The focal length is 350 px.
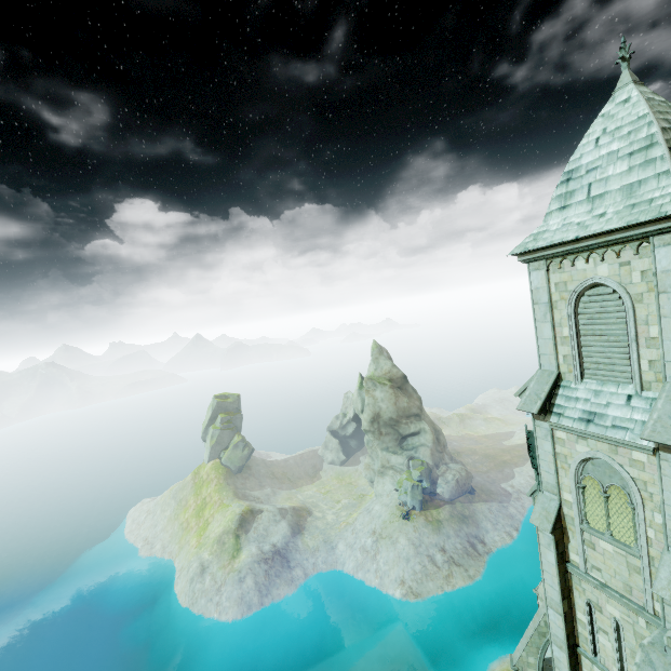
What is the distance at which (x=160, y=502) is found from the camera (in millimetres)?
77552

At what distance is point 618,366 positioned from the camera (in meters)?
11.7

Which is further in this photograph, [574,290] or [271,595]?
[271,595]

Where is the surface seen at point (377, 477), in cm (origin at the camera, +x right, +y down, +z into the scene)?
(791, 2684, 6506)

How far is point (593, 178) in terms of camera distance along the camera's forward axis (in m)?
12.1

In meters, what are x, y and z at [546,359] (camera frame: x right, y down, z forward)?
(8.47, 0.98, 13.98)

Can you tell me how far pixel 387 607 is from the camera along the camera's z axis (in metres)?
48.6

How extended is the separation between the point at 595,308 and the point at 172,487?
292 ft

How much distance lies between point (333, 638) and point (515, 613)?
25.1 metres

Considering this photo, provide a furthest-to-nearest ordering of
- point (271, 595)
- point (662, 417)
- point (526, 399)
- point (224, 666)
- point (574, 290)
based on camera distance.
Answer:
point (271, 595) > point (224, 666) > point (526, 399) > point (574, 290) > point (662, 417)

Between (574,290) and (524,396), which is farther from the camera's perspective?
(524,396)

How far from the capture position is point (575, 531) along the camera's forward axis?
43.7 ft

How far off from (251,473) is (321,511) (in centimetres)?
1969

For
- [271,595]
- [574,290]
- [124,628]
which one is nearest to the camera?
[574,290]

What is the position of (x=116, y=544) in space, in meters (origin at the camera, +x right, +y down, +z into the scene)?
(-47.66, 45.41, 74.23)

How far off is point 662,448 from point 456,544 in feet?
175

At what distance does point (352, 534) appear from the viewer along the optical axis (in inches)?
2321

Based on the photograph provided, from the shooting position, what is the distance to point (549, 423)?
13.3 metres

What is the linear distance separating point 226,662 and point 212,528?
2155cm

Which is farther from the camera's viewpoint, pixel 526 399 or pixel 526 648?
pixel 526 648

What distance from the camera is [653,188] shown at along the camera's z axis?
10.4m

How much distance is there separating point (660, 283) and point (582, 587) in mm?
11746

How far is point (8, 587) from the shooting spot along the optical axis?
74.3 meters
